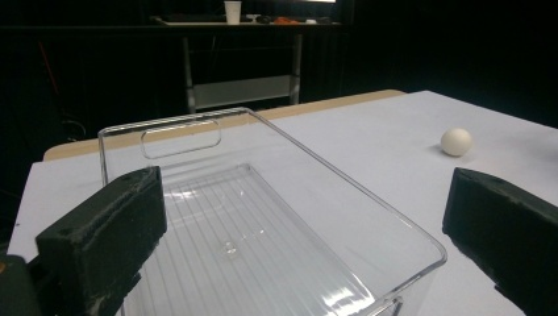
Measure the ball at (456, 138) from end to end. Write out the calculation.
Physical size ≈ 4.3 cm
Endpoints: (449, 156), (462, 128)
Size in pixels = √((462 − 449)² + (156 − 128)²) = 31 px
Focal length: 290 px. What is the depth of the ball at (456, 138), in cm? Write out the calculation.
Depth = focal length × physical size ÷ size in pixels = 290 × 4.3 ÷ 31 = 40.2 cm
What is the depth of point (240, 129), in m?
0.350
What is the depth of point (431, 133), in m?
0.501
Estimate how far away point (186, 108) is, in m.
1.743
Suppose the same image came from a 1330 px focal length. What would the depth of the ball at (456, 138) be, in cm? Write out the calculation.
Depth = focal length × physical size ÷ size in pixels = 1330 × 4.3 ÷ 31 = 184.5 cm
